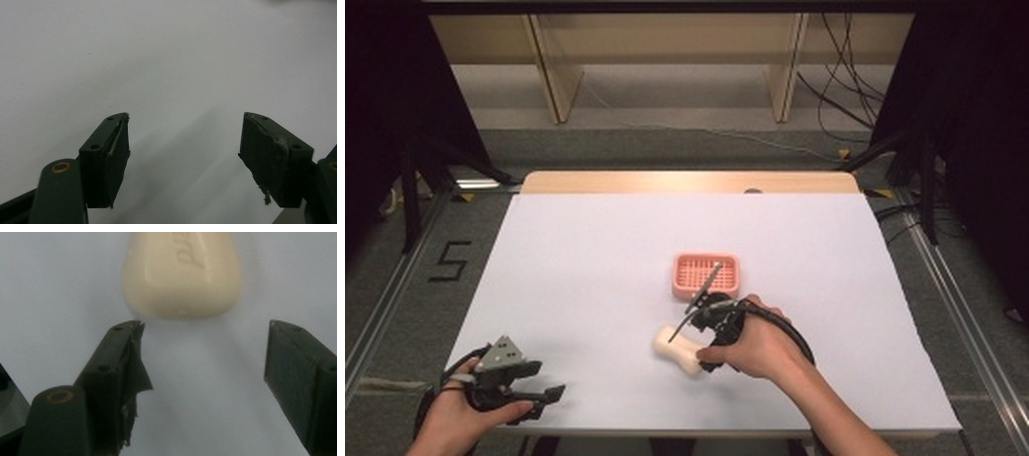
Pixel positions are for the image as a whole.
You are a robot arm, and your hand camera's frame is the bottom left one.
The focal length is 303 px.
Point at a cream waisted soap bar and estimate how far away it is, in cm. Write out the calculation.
Location: (182, 239)
Endpoints: (132, 237), (230, 237)
Apparent size = 230 - 132 = 98 px
Physical size ≈ 4.1 cm
Distance = focal length × physical size / apparent size = 303 × 4.1 / 98 = 12.7 cm
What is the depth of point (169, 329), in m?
0.151
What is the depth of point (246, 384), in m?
0.152
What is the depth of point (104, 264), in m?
0.150
